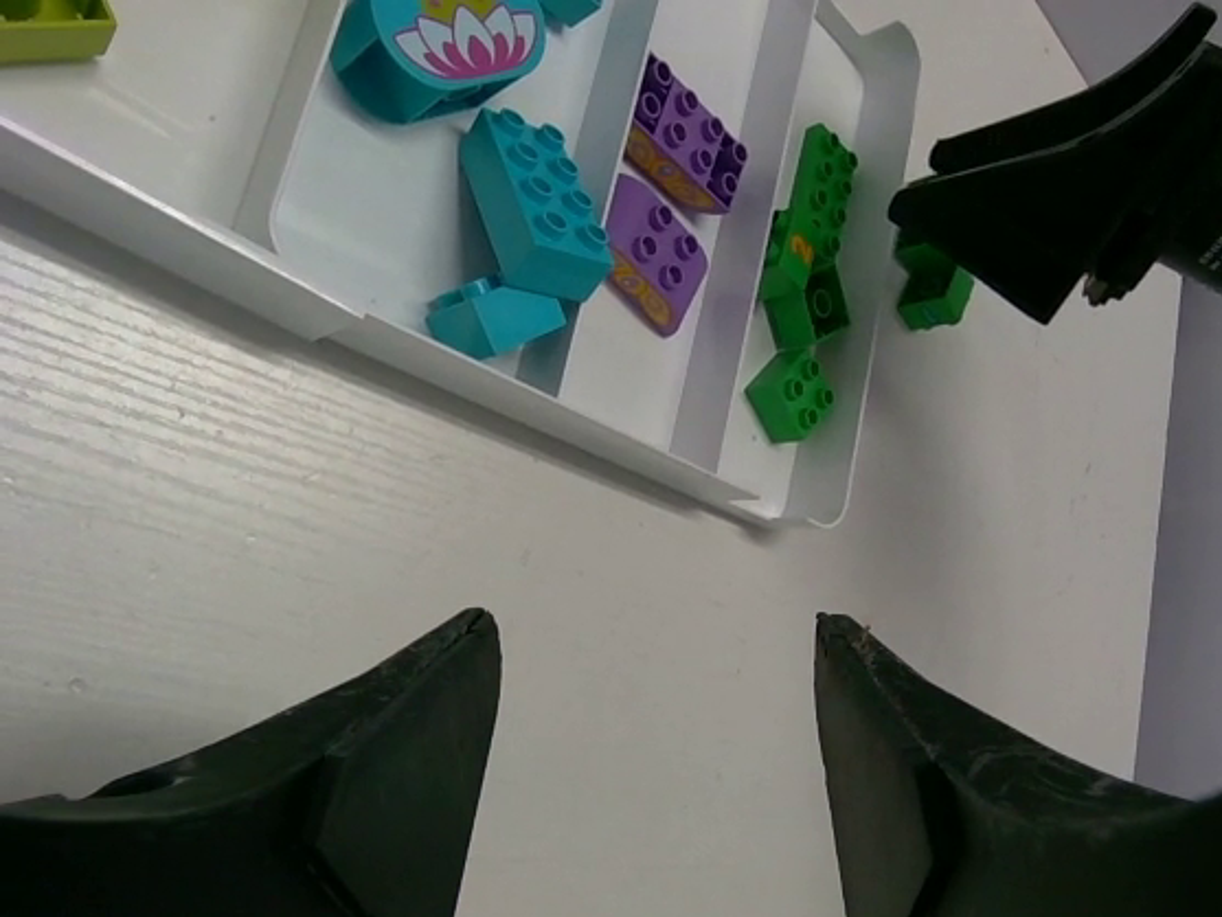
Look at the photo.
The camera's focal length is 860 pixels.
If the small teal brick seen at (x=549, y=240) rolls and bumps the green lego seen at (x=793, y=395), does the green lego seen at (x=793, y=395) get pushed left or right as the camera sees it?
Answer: right
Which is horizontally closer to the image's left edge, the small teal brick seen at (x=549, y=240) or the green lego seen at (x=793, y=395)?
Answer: the small teal brick
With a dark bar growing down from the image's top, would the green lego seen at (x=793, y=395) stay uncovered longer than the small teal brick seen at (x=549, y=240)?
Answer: yes
